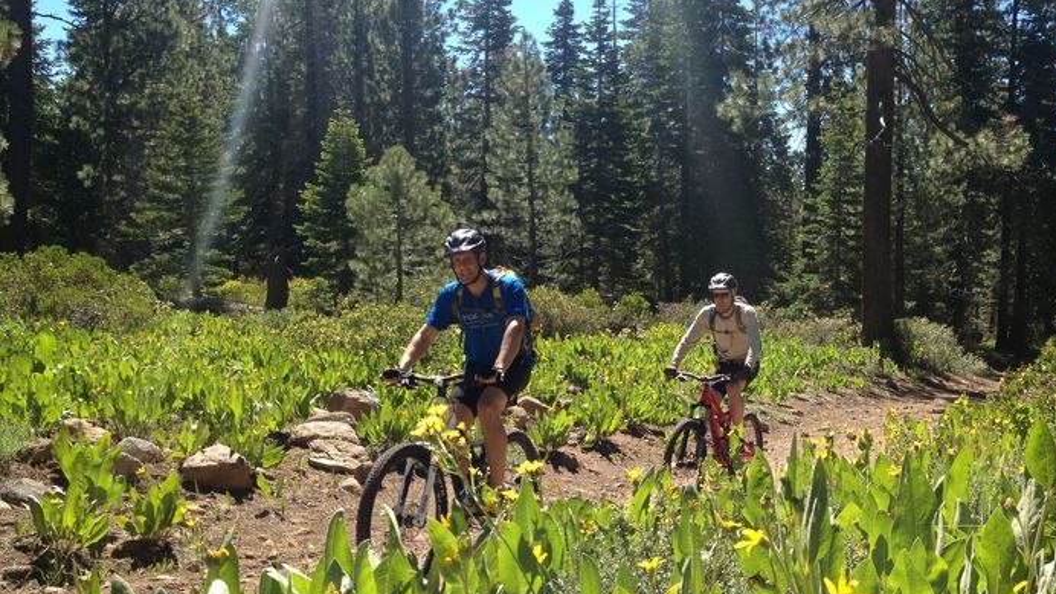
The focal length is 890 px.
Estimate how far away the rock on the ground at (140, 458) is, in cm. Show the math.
Endpoints: (115, 458), (165, 458)
Physical span ≈ 32.8 cm
Span in the image = 165 − 115 = 50 px
Distance = focal length × physical span / span in the image = 890 × 32.8 / 50 = 583.8 cm
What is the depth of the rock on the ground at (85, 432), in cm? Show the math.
Endpoints: (61, 425), (110, 436)
Physical span ≈ 34.5 cm
Span in the image = √((110 − 61)² + (436 − 425)²) = 50 px
Distance = focal length × physical span / span in the image = 890 × 34.5 / 50 = 614.1 cm
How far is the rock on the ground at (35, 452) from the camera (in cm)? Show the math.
Endpoints: (16, 454), (53, 454)
Physical span ≈ 23.1 cm
Span in the image = 53 − 16 = 37 px
Distance = focal length × physical span / span in the image = 890 × 23.1 / 37 = 555.6 cm
